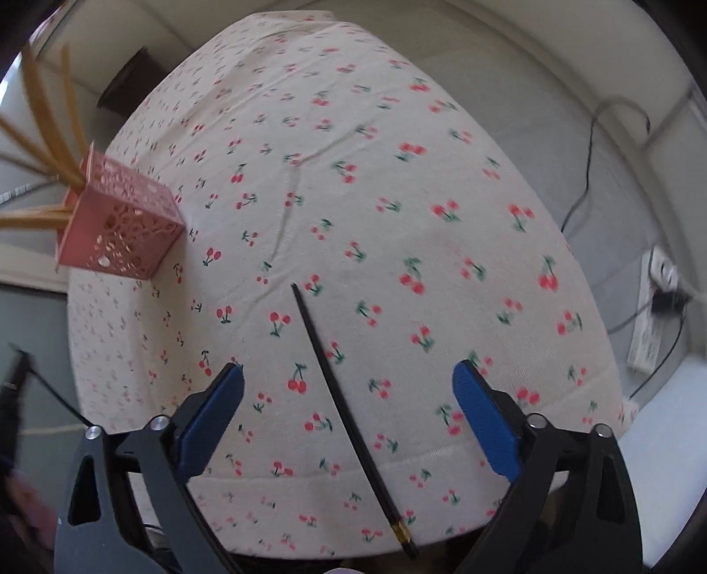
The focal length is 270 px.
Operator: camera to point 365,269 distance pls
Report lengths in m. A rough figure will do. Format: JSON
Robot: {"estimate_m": 0.15}
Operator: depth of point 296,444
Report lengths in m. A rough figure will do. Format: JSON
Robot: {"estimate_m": 0.15}
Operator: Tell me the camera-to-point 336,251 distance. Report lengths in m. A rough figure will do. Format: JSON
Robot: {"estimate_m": 0.15}
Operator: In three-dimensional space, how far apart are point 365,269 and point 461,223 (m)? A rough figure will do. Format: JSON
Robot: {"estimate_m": 0.06}
